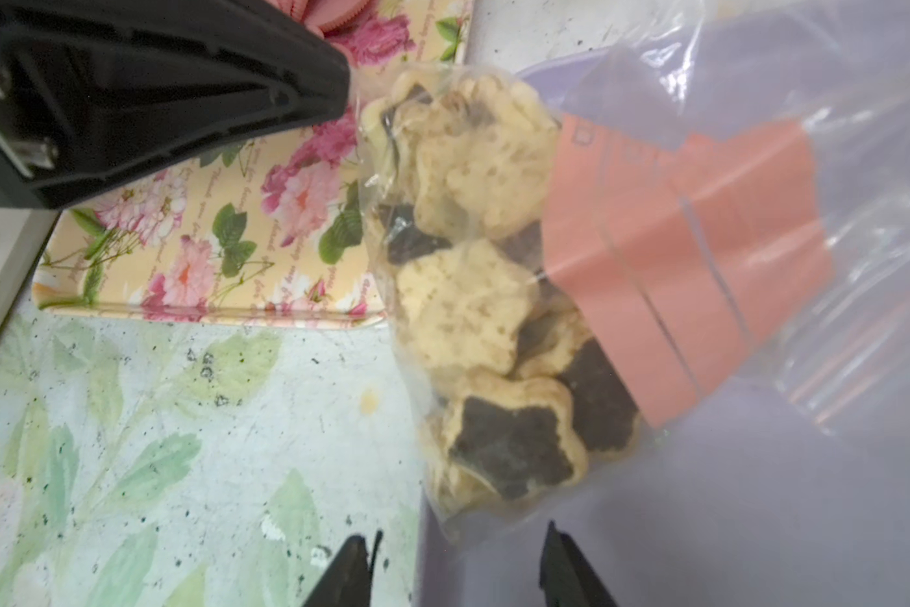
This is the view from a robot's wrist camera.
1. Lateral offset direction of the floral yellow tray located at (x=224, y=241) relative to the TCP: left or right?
left
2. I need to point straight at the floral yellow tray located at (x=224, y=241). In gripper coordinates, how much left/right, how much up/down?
0.107 m to the left, 0.023 m up
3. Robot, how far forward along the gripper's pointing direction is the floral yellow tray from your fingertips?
0.125 m
